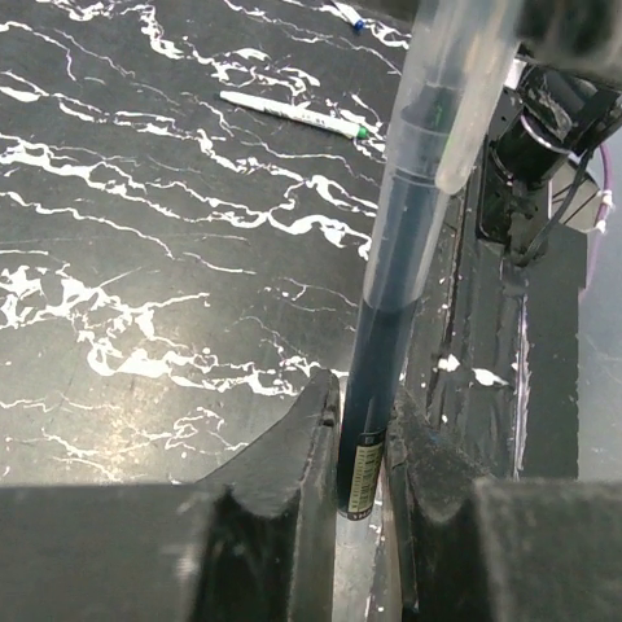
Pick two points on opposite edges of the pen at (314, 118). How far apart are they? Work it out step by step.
Real span: about 13.3 cm
Opposite edges: (221, 92), (367, 134)
Span in pixels = sqrt((367 - 221)^2 + (134 - 92)^2) = 152 px
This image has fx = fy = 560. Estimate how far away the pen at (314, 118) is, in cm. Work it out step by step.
Depth = focal length * real span / span in pixels = 560 * 13.3 / 152 = 49.0 cm
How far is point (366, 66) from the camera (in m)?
0.549
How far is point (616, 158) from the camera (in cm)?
61.2
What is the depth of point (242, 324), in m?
0.403
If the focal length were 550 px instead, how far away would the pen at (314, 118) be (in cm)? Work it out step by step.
Depth = focal length * real span / span in pixels = 550 * 13.3 / 152 = 48.1 cm
